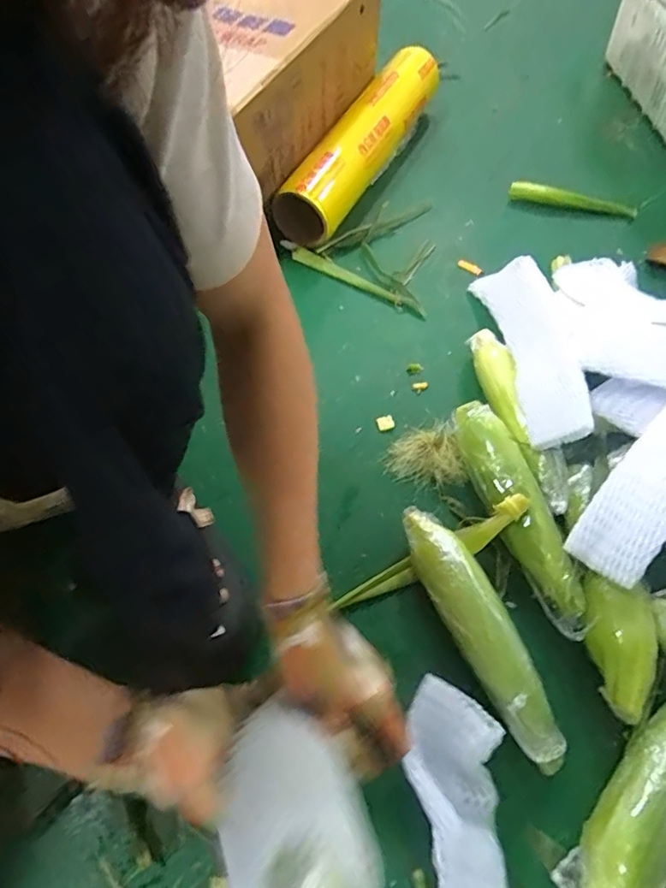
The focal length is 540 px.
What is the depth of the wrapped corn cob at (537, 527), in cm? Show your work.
Opposite edges: (464, 403), (582, 639)
Actual span ~ 26.8 cm
Span in pixels = sqrt((582 - 464)**2 + (639 - 403)**2) = 264 px
Depth = focal length * actual span / span in pixels = 540 * 26.8 / 264 = 54.8 cm
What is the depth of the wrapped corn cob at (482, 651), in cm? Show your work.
Opposite edges: (411, 507), (562, 766)
Actual span ~ 27.5 cm
Span in pixels = sqrt((562 - 411)**2 + (766 - 507)**2) = 300 px
Depth = focal length * actual span / span in pixels = 540 * 27.5 / 300 = 49.5 cm
